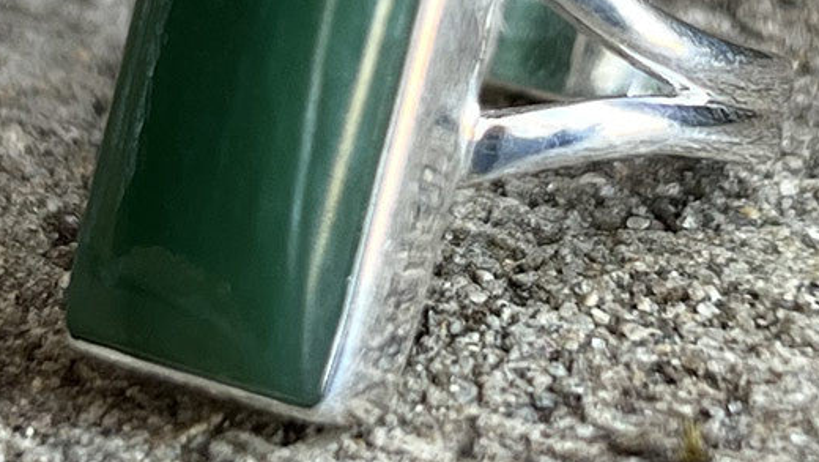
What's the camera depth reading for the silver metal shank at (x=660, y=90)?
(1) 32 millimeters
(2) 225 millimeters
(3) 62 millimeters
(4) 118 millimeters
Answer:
4
